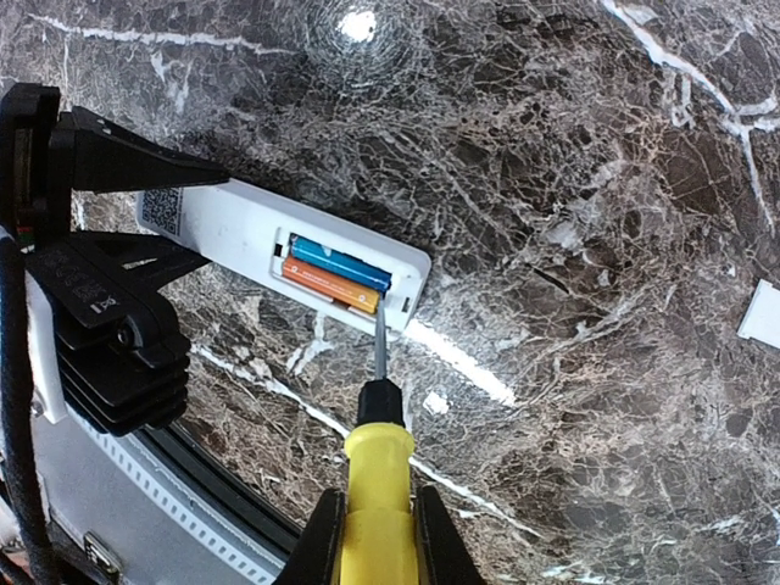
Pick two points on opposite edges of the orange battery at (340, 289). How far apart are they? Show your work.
True span: about 4.2 cm
Edges: (283, 266), (377, 304)
Span in pixels = sqrt((377 - 283)^2 + (304 - 266)^2) = 101 px
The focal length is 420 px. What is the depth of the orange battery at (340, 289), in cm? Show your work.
Distance from the camera = focal length * true span / span in pixels = 420 * 4.2 / 101 = 17.5 cm
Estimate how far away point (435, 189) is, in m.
0.16
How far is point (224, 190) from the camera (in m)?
0.17
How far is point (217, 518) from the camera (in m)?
0.28
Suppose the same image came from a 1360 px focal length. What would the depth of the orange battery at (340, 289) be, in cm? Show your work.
Distance from the camera = focal length * true span / span in pixels = 1360 * 4.2 / 101 = 56.6 cm
